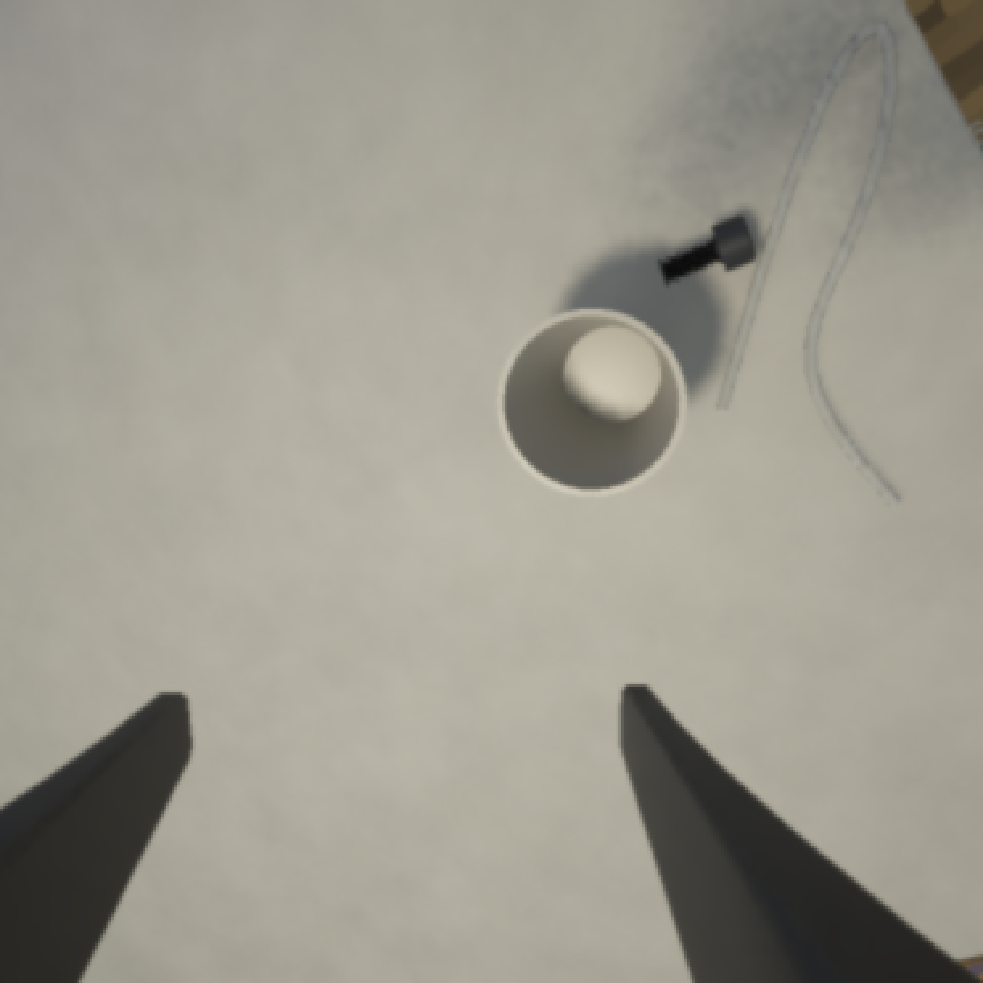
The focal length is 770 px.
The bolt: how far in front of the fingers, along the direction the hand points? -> 293 mm
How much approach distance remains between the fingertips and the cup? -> 330 mm
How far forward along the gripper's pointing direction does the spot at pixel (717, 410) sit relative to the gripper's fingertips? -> 314 mm
